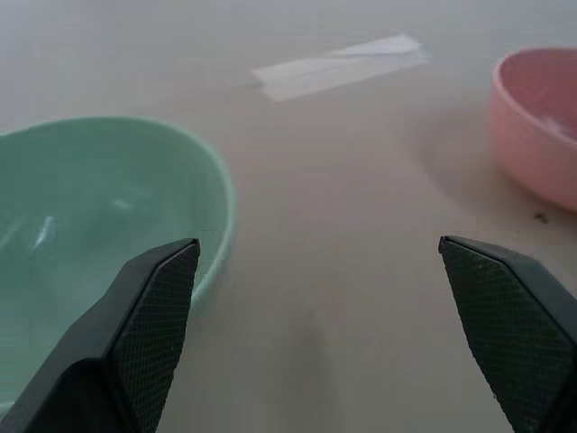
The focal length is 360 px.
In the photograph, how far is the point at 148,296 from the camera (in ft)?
0.221

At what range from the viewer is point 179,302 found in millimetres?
85

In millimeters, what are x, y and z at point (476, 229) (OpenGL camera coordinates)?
(108, -6, -203)

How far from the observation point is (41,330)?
0.156m

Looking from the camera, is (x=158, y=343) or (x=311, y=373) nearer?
(x=158, y=343)

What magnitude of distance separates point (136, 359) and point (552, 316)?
73 mm

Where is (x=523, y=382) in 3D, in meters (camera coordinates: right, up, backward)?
(0.045, -0.031, -0.067)

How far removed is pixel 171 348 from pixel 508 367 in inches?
2.81

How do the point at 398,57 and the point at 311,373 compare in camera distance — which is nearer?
the point at 311,373

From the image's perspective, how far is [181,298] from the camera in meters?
0.087

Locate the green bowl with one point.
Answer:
(91, 207)

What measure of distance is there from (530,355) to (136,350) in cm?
7.2

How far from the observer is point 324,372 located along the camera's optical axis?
0.497ft

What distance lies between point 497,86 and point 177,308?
217mm

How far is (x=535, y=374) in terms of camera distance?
6.4 centimetres

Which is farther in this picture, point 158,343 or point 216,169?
point 216,169

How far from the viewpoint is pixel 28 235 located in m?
0.178

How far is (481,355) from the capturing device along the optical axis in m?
0.082
